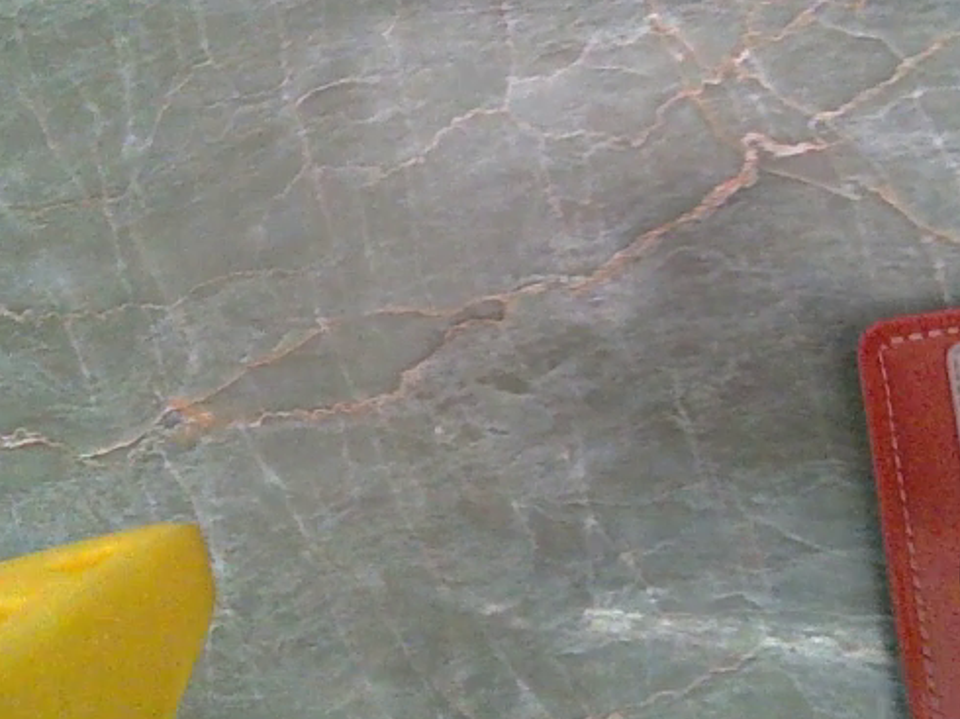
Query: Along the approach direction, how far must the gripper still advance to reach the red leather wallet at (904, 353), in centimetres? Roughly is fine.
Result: 4 centimetres
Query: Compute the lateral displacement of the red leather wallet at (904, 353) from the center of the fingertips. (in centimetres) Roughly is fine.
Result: Right by 6 centimetres
